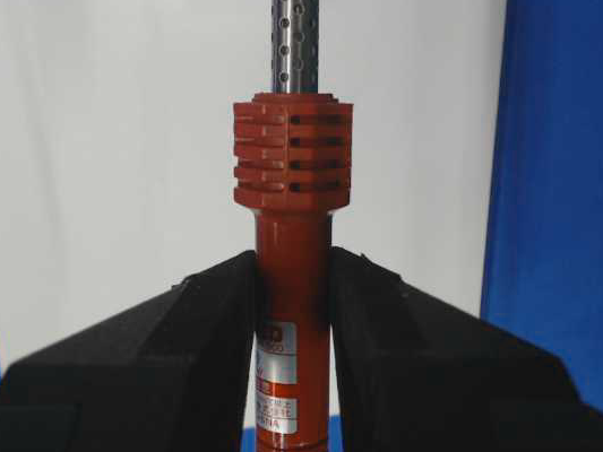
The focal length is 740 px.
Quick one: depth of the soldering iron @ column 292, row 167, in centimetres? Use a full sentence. The range from the camera to the soldering iron @ column 292, row 167 is 14.5 centimetres.
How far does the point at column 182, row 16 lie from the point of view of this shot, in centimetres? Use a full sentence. The camera sees the point at column 182, row 16 at a depth of 28.8 centimetres.
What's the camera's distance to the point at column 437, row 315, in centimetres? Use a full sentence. Measured from the camera, the point at column 437, row 315 is 10.5 centimetres away.
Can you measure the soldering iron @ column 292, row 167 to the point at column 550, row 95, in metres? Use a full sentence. The actual distance between the soldering iron @ column 292, row 167 and the point at column 550, row 95 is close to 0.218 metres.
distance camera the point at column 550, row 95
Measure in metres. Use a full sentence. The z-distance from the camera to the point at column 550, row 95 is 0.326 metres.
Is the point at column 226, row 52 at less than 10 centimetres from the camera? No.
